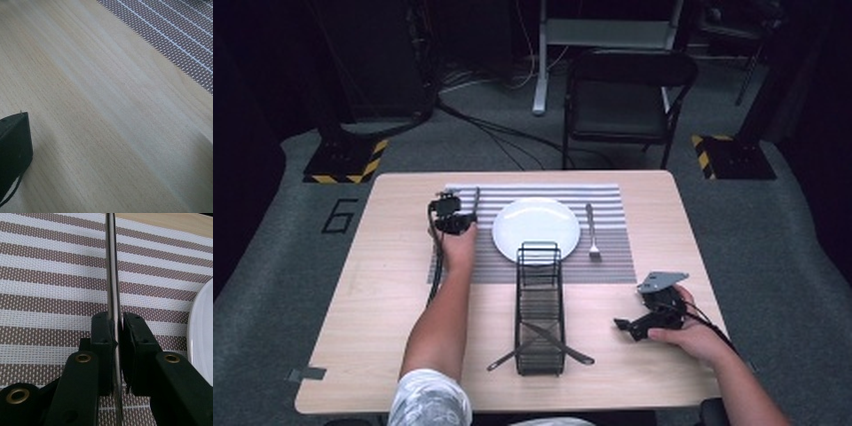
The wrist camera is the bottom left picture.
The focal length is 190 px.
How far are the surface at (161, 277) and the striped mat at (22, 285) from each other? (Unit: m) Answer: approx 0.115 m
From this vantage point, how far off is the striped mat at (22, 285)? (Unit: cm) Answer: I'd say 12.9 cm.
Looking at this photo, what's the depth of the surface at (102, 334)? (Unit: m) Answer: I'd estimate 0.084 m.
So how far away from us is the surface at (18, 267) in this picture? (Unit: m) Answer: About 0.134 m from the camera.
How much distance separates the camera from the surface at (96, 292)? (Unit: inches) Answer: 5.7 in from the camera.
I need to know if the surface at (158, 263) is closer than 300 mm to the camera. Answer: Yes.
